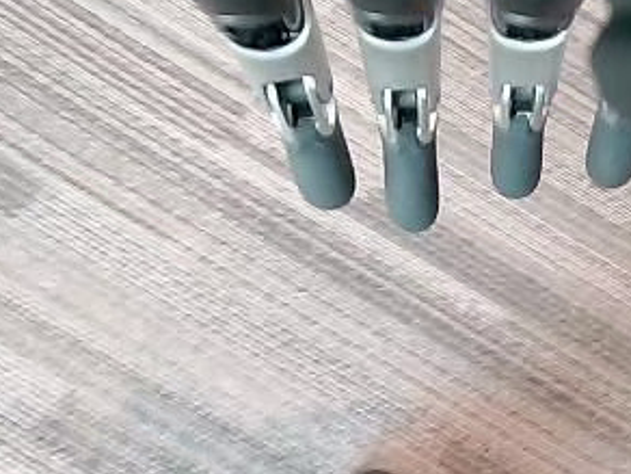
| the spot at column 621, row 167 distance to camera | 15.2 cm |
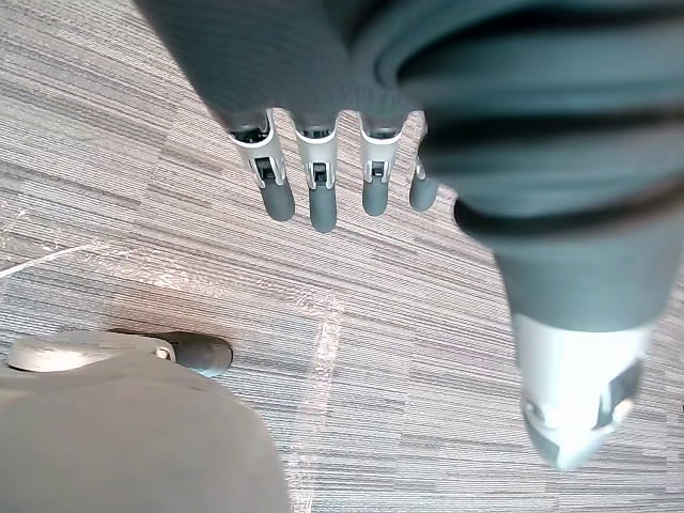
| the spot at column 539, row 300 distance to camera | 6.2 cm |
